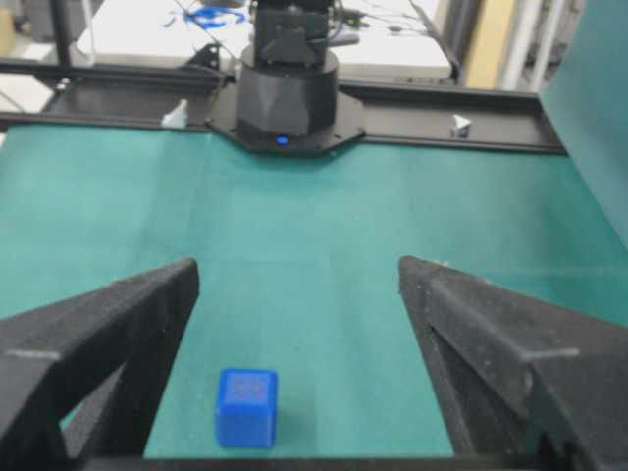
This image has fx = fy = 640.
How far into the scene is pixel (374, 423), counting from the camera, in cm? 46.2 cm or so.
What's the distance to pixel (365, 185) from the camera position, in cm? 71.0 cm or so.
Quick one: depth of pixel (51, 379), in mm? The camera is 88 mm from pixel (51, 379).
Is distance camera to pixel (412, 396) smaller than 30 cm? No
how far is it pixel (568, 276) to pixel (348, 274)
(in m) Looks like 0.217 m.
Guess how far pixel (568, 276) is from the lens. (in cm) I'd estimate 61.8 cm.
